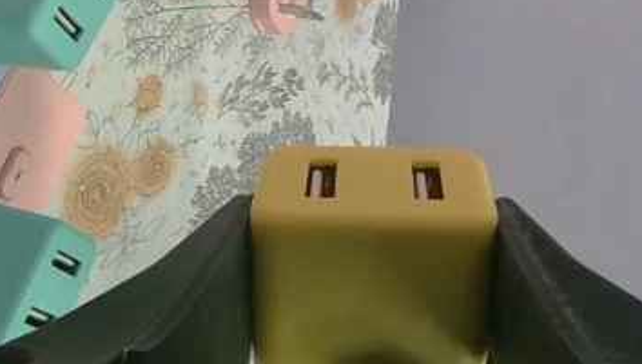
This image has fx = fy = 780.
Please tell me the depth of pixel 17,297 as seen from the camera.
Answer:
I'd say 23.7 centimetres.
Can you tell if pixel 184,47 is more than 90 centimetres away from the camera? Write 1 for yes and 0 for no.
Answer:
0
Pixel 184,47 and pixel 378,359: distance?
Answer:
The distance is about 30.5 centimetres.
Distance between pixel 17,297 and pixel 521,163 please
Answer:
Close to 55.1 centimetres.
Can you tell how far pixel 521,163 is from the camera?
Answer:
71.2 centimetres.
